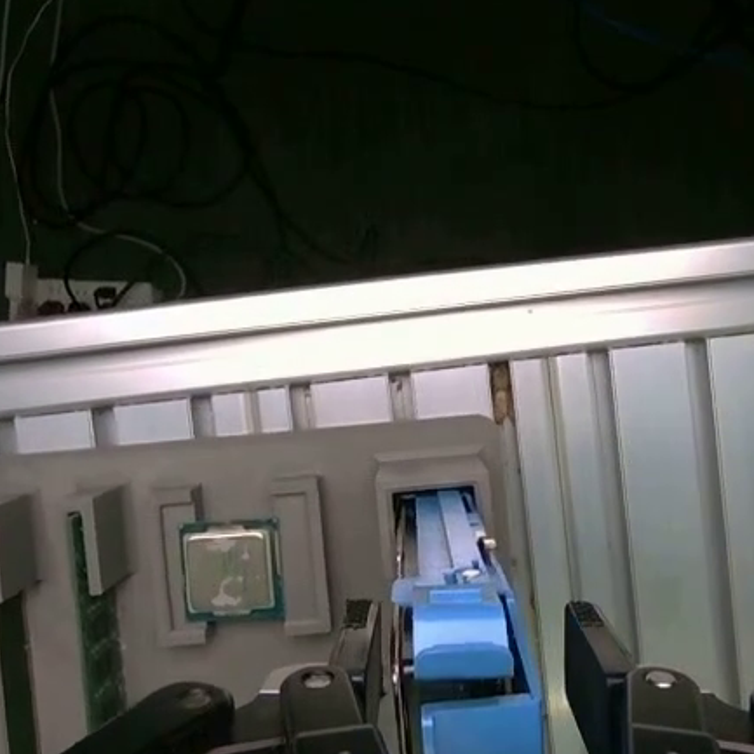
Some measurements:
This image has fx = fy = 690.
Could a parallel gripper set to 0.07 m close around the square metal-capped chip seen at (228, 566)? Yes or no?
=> Yes.
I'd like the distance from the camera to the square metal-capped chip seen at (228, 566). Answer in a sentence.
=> From the viewpoint of this photo, the square metal-capped chip seen at (228, 566) is 25.5 cm away.
